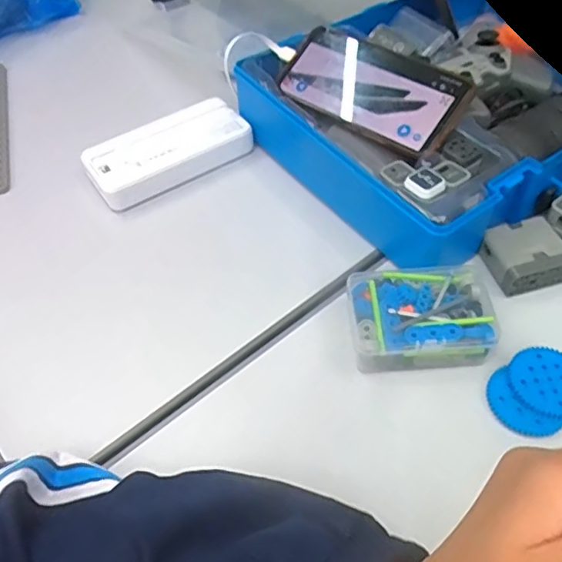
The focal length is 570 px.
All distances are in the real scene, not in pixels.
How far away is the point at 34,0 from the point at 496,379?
652mm

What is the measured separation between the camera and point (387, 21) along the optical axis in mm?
575

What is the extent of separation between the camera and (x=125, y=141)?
519 millimetres

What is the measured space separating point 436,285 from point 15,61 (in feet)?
1.80

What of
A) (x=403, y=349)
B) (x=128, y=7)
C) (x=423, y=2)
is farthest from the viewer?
(x=128, y=7)

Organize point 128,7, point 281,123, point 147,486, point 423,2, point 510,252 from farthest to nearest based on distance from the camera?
point 128,7
point 423,2
point 281,123
point 510,252
point 147,486

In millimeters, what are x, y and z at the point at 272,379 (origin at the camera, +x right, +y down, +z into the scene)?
(-6, 69, 398)

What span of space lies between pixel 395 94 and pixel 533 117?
108mm

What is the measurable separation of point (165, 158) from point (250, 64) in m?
0.11

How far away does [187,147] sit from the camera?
1.656 feet

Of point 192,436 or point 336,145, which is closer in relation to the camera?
point 192,436

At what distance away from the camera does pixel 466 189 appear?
412 millimetres

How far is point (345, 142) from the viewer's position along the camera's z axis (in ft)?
1.53

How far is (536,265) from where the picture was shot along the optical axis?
409 mm

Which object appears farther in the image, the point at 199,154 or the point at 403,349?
the point at 199,154

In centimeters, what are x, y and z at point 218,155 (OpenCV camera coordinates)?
(-5.8, -11.5, 52.2)

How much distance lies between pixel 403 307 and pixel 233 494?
170 mm

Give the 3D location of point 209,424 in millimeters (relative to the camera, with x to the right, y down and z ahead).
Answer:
(-48, 96, 380)

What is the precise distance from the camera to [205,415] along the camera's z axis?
1.258ft

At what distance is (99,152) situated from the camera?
1.674 ft

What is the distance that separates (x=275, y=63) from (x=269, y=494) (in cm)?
37.7

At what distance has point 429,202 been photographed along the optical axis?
393 mm
